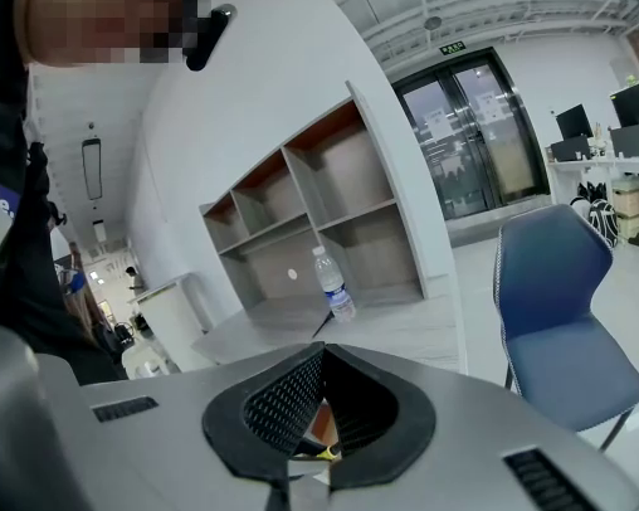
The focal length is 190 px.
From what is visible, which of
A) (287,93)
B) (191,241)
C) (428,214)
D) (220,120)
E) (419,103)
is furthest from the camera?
(419,103)

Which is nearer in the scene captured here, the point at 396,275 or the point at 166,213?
the point at 396,275

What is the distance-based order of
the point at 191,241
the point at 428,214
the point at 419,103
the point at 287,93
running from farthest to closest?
the point at 419,103
the point at 191,241
the point at 287,93
the point at 428,214

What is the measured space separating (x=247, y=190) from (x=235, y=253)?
37.1 cm

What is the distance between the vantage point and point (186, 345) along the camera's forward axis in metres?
1.103

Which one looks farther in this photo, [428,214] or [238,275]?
[238,275]

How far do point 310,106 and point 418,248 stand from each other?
0.573 meters

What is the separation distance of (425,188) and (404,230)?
0.143 m

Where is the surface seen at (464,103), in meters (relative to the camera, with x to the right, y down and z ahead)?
(2.153, -2.255, 1.925)

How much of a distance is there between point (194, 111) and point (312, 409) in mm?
1396

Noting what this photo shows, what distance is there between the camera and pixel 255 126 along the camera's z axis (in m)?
0.673

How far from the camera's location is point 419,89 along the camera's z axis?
85.31 inches

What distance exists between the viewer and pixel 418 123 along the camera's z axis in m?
2.398

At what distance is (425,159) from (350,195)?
2.844m

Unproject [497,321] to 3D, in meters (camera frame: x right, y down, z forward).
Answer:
(1.484, 0.569, 1.195)

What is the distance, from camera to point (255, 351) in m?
0.545

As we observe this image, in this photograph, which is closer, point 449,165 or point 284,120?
point 284,120

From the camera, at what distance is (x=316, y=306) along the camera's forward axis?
27.63 inches

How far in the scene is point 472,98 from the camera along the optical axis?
5.896 feet

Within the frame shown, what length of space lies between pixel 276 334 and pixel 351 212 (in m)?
0.479

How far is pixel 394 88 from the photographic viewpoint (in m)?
2.308

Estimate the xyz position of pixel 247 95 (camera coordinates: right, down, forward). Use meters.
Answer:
(-0.315, -0.681, 0.640)

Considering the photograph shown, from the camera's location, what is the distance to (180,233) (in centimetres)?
136.3
